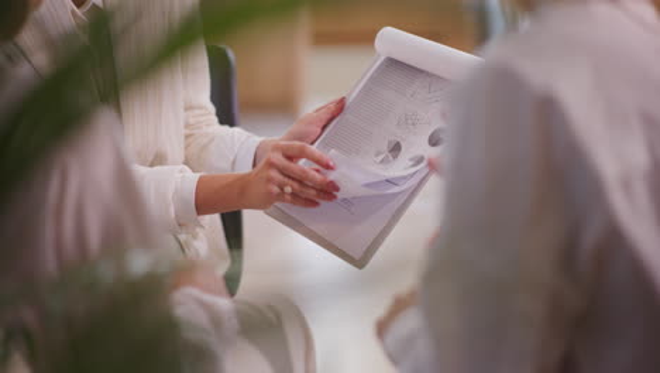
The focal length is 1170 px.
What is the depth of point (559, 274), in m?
1.010
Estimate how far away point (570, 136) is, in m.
0.987
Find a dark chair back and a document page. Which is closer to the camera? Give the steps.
Dark chair back: pixel (230, 119), depth ≈ 179.2 cm
Document page: pixel (381, 144), depth ≈ 143.9 cm
Compare the depths: 143.9 < 179.2
Closer: document page
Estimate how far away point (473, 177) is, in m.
1.002
